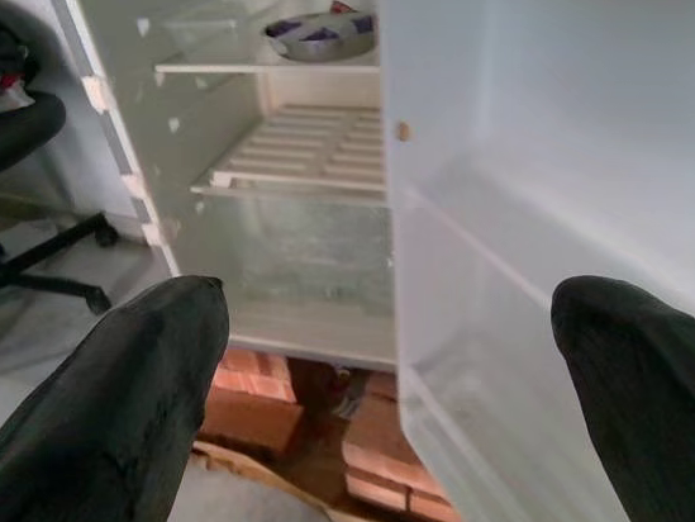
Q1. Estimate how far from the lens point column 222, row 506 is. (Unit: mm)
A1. Approximately 863mm.

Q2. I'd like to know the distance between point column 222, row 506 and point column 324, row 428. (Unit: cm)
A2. Approximately 21cm.

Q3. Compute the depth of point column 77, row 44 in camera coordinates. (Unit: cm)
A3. Approximately 56cm.

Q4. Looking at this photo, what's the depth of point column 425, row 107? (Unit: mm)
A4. Approximately 367mm.

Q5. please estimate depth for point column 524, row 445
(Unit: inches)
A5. Approximately 19in.

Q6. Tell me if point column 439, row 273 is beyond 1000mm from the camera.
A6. No.

